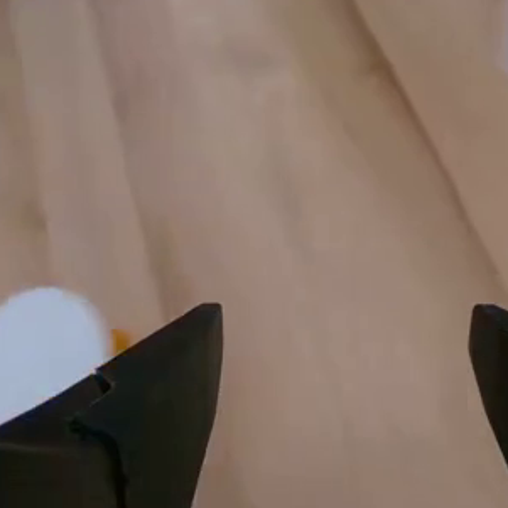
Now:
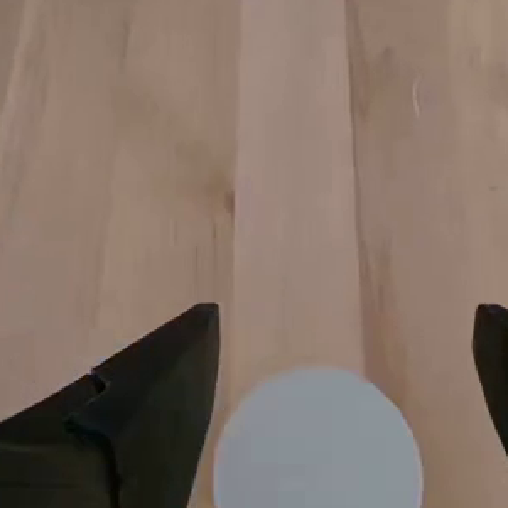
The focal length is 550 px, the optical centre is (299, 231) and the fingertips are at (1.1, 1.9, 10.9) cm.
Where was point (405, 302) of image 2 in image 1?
[185, 250]
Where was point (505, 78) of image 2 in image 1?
[230, 49]
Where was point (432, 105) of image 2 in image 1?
[177, 91]
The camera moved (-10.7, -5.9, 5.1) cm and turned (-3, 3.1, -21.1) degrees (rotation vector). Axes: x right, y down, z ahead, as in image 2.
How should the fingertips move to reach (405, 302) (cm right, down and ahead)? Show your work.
Match in image 1: (185, 250)
Lens distortion: small
Corrected for the turn = (185, 250) rotated by (3, -3.1, 21.1) degrees = (160, 173)
Parallax in x = 160 − 405 = -245 px
Pixels from centre = 160 − 299 = -139 px
Depth = (focal length × move right − pixels from centre × move ahead) / parallax = (550 × (-10.7) − (-139) × 5.1) / (-245) = (-5885 − (-708.9)) / (-245) = -5176.1 / (-245) = 21.1 cm
Right of the camera = (x − centre x) × depth / focal length = (405 − 299) × 21.1 / 550 = 4.1 cm
Down from the camera = (y − centre y) × depth / focal length = (302 − 231) × 21.1 / 550 = 2.7 cm
From the fingertips = (right, down, depth) − fingertips = (4.1, 2.7, 21.1) − (1.1, 1.9, 10.9) = (3.0, 0.8, 10.2) cm
Would closing now pinch that exact spot? no
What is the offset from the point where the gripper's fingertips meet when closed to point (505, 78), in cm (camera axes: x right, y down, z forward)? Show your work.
Match in image 1: (230, 49)
Lens distortion: small
Corrected for the turn = (230, 49) rotated by (3, -3.1, 21.1) degrees = (276, -2)
Parallax in x = 276 − 505 = -229 px
Pixels from centre = 276 − 299 = -23 px
Depth = (focal length × move right − pixels from centre × move ahead) / parallax = (550 × (-10.7) − (-23) × 5.1) / (-229) = (-5885 − (-117.3)) / (-229) = -5767.7 / (-229) = 25.2 cm
Right of the camera = (x − centre x) × depth / focal length = (505 − 299) × 25.2 / 550 = 9.4 cm
Down from the camera = (y − centre y) × depth / focal length = (78 − 231) × 25.2 / 550 = -7.0 cm
From the fingertips = (right, down, depth) − fingertips = (9.4, -7.0, 25.2) − (1.1, 1.9, 10.9) = (8.3, -8.9, 14.3) cm
Would closing now pinch that exact spot? no
